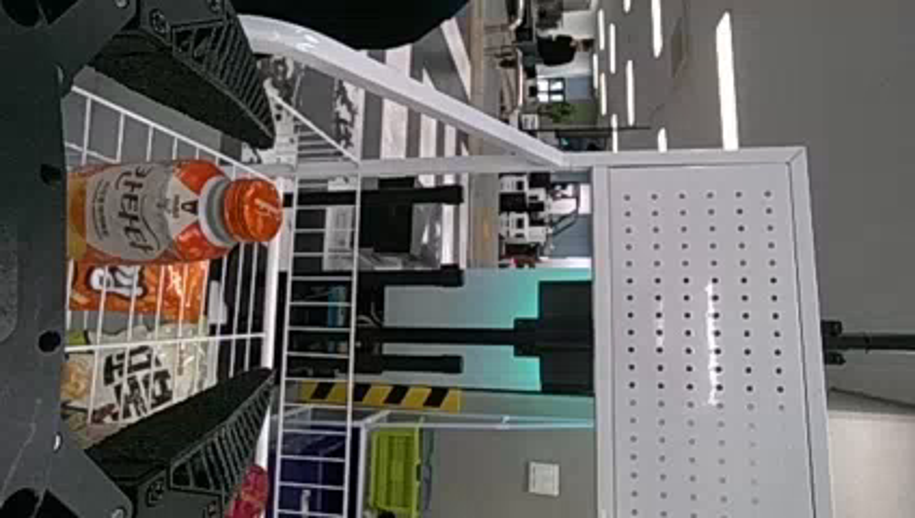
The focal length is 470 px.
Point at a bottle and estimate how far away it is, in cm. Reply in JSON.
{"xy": [160, 212], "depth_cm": 25.7}
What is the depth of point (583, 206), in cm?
709.5
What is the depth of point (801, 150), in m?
0.427
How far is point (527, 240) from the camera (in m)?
7.148
